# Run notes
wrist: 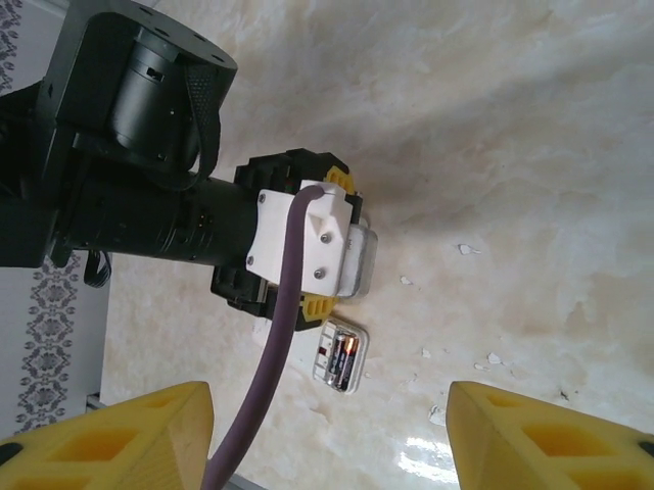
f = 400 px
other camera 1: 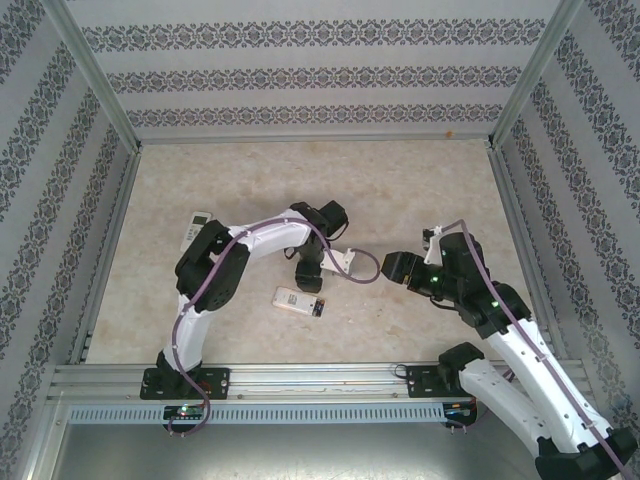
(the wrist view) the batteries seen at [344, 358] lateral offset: 14 mm right.
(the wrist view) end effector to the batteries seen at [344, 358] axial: 180 mm.
